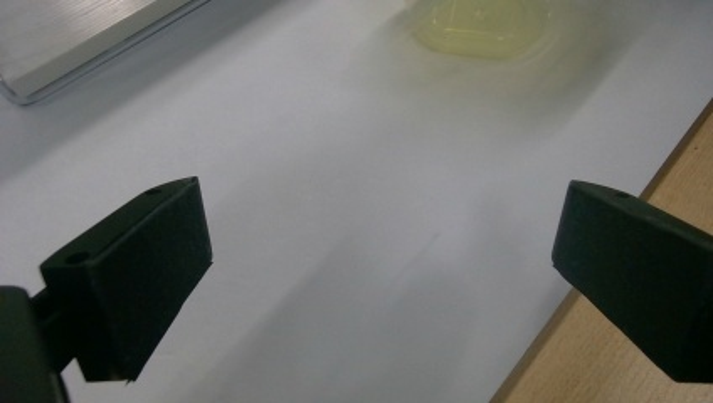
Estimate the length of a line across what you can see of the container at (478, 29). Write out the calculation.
Actual size: about 6.5 cm
Edge pixels: (414, 30), (542, 30)
Size in the image = 542 - 414 = 128 px
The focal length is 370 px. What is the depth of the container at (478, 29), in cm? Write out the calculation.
Depth = focal length * actual size / size in the image = 370 * 6.5 / 128 = 18.8 cm
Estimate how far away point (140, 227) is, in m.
0.069
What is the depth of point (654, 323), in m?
0.065
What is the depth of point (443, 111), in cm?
16.5
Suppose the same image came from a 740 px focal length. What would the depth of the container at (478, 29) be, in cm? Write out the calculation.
Depth = focal length * actual size / size in the image = 740 * 6.5 / 128 = 37.6 cm
